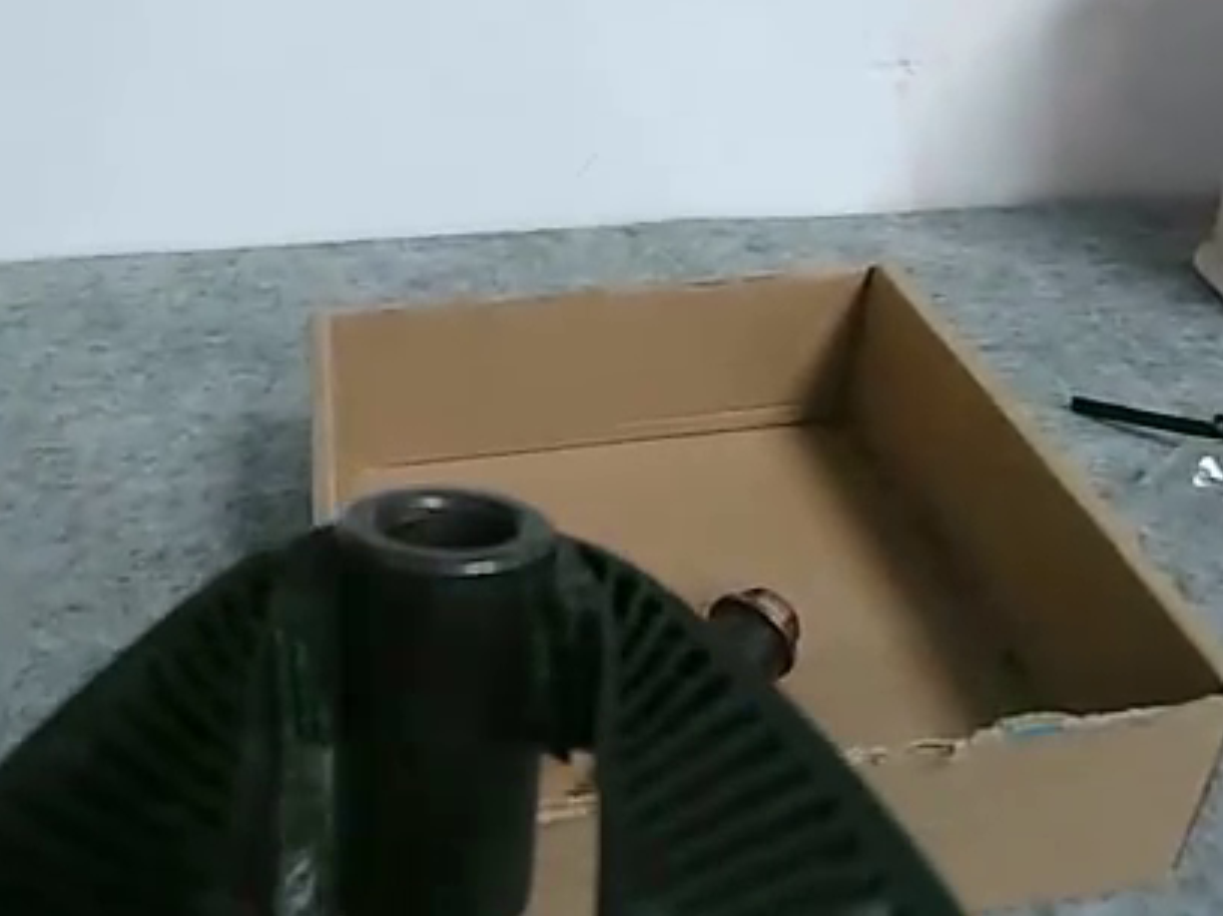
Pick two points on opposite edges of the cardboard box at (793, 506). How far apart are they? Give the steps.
Actual size ≈ 18.7 cm
Edges: (457, 304), (1219, 762)
Apparent size = √((1219 − 457)² + (762 − 304)²) = 889 px
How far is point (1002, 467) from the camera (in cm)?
31.4
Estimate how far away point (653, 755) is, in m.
0.097
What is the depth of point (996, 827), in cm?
21.9
